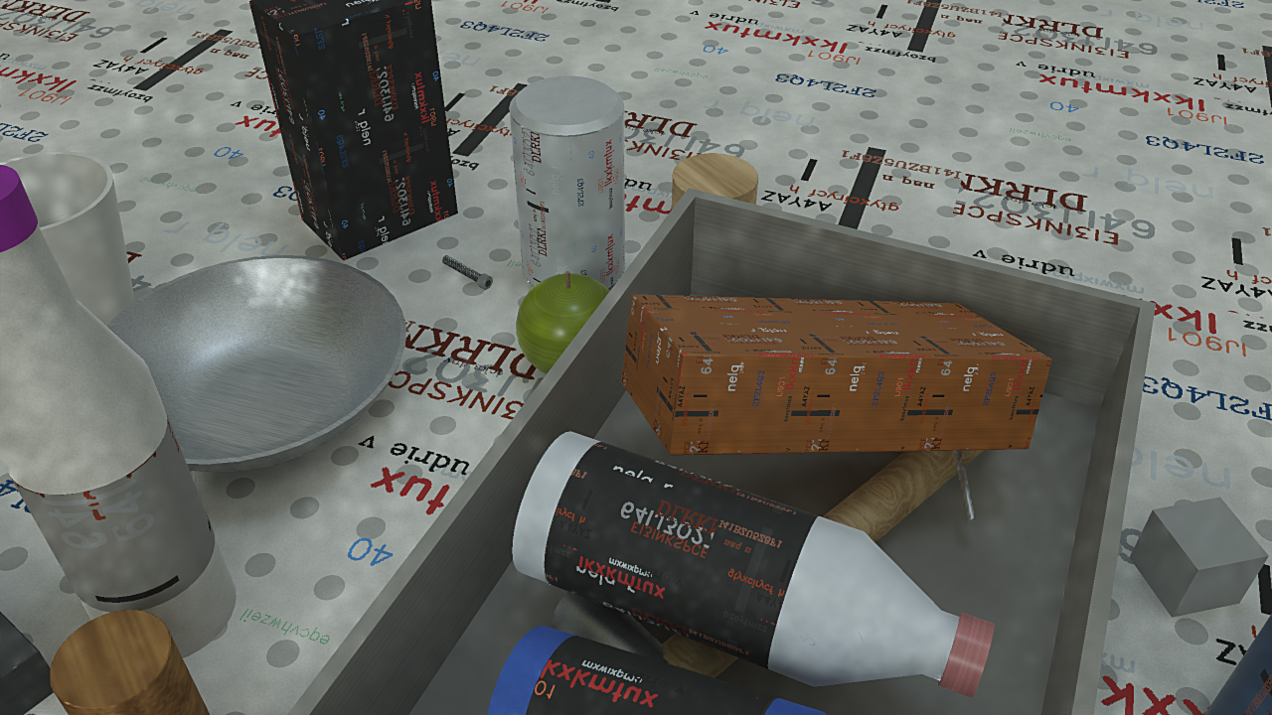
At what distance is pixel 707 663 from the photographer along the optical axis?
1.504 ft

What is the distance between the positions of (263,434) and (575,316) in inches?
7.08

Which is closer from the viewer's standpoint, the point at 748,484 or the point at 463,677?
the point at 463,677

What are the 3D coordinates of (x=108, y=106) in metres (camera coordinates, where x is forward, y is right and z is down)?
(0.861, -0.418, -0.199)

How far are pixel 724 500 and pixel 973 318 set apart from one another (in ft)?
0.633

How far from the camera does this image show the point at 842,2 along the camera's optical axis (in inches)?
39.88

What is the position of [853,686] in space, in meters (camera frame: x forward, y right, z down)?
(0.474, 0.095, 0.144)

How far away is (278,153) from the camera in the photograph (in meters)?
0.809

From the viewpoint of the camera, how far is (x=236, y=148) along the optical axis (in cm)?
81.4

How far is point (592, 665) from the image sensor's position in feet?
1.315

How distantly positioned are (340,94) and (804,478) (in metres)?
0.350

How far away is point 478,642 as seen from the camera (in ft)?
1.608

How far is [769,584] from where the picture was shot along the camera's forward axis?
41.7 centimetres

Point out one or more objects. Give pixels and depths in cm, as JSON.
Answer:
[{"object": "bolt", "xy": [470, 273], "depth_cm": 68.9}, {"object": "bottle", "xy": [735, 571], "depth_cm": 42.1}]

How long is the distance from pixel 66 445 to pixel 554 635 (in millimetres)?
192

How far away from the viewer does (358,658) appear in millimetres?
406

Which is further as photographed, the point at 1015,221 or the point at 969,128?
the point at 969,128

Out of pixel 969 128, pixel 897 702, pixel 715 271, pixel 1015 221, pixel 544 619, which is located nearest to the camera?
pixel 897 702
